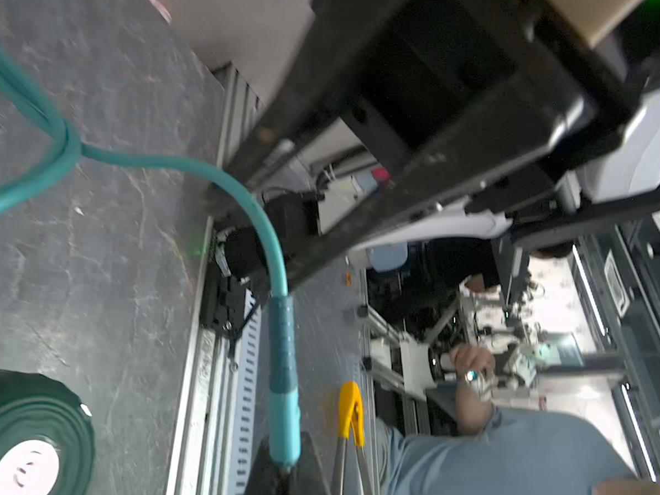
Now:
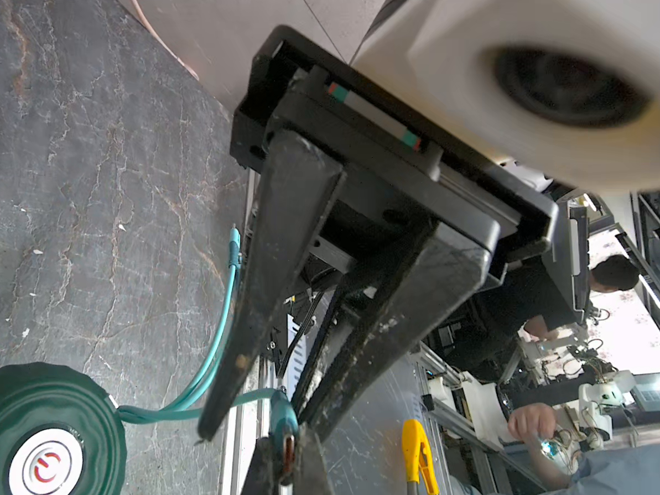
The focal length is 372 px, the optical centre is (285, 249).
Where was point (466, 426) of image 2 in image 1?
[397, 382]
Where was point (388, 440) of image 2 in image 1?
[327, 400]
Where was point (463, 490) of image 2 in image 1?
[386, 431]
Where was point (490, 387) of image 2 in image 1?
[424, 348]
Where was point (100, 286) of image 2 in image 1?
[55, 279]
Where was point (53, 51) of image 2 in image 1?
out of view
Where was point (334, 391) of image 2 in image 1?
moved
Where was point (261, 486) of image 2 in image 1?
on the gripper
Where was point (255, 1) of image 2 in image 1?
out of view
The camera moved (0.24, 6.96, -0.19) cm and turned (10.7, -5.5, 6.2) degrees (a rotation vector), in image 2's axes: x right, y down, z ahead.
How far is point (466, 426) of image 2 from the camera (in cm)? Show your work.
Match in image 1: (397, 382)
Lens distortion: small, but non-square pixels can throw off triangulation
Depth ≈ 84.4 cm
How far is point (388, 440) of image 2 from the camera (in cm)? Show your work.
Match in image 1: (327, 400)
Lens distortion: small, but non-square pixels can throw off triangulation
Depth ≈ 58.8 cm
